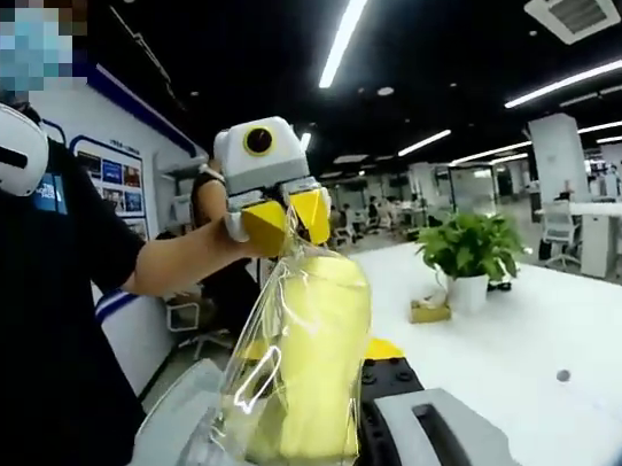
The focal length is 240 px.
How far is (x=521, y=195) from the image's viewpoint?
11.648 ft

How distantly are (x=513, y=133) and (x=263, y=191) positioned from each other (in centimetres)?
588.1

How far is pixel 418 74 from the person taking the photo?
2.51 metres

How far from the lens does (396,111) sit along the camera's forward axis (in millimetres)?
3637

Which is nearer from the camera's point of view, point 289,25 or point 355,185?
point 289,25

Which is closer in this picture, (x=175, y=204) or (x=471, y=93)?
(x=175, y=204)

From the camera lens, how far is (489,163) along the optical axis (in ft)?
13.51

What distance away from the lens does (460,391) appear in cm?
33.4

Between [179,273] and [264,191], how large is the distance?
0.652ft

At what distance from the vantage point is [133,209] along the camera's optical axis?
1693mm

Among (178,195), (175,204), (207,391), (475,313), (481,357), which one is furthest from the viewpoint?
(178,195)

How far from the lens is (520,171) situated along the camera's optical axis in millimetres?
3521

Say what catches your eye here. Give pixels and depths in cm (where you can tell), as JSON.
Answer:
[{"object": "small yellow box", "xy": [430, 311], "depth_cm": 64.0}, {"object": "potted plant", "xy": [467, 254], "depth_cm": 56.6}, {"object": "clear plastic bag", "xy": [251, 388]}, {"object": "yellow silicone block", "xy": [309, 348]}, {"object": "white table", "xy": [547, 336]}]

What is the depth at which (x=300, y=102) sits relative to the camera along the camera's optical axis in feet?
10.41

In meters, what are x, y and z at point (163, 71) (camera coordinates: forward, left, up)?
(1.736, 1.537, 1.640)

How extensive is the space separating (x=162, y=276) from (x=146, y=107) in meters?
2.53

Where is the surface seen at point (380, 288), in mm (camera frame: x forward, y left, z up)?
(1031, -307, -249)

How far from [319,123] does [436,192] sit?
2959 mm
